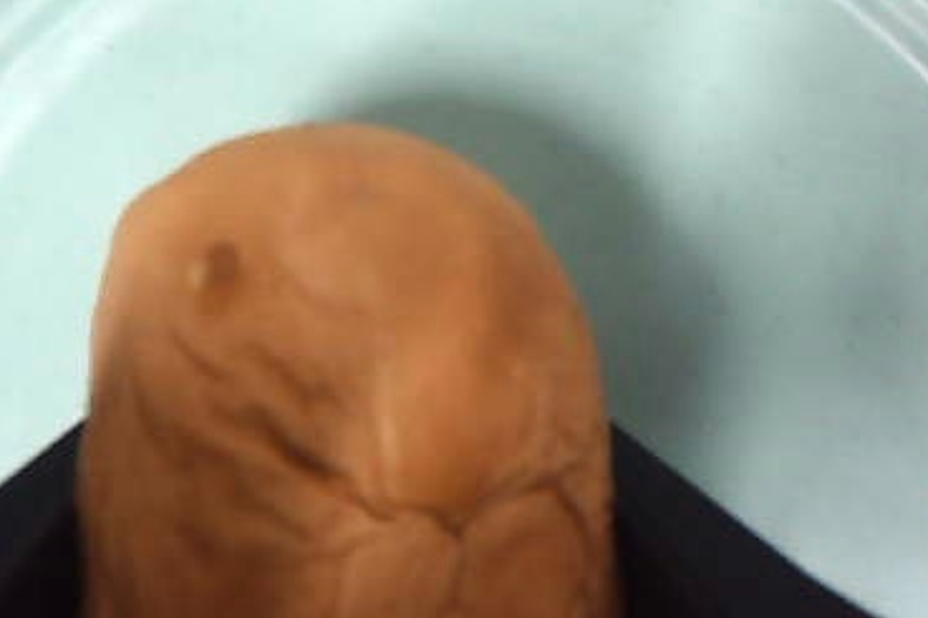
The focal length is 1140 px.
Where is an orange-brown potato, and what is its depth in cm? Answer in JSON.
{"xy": [346, 475], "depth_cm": 8.1}
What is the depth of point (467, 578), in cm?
8.2
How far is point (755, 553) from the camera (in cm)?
8.1
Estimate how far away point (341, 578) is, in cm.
7.9
